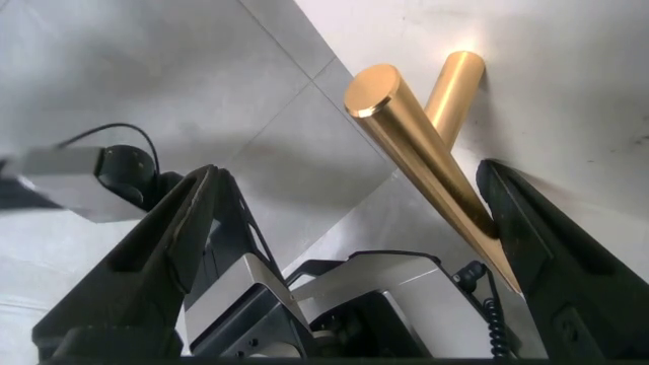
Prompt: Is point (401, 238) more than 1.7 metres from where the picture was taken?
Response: no

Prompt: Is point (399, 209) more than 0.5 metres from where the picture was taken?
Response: yes

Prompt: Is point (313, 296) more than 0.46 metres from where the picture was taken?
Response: yes

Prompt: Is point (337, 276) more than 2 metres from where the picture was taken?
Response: no

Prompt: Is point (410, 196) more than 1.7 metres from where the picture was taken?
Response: no

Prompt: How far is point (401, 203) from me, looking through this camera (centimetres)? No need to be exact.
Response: 90 centimetres

